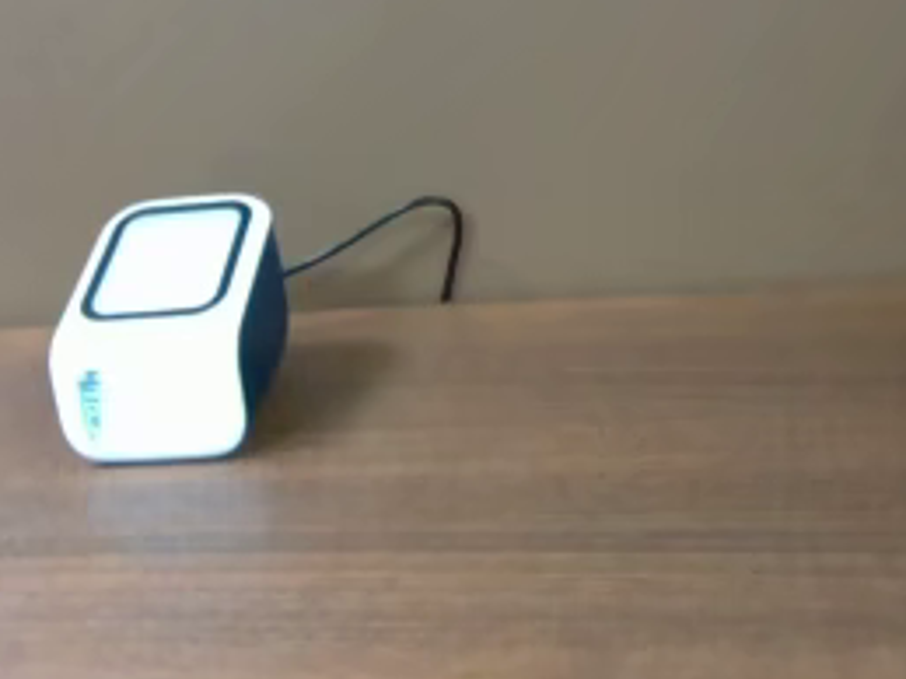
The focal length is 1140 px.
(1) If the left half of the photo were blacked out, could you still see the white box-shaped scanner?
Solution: no
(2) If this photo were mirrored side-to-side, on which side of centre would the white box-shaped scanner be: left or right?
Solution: right
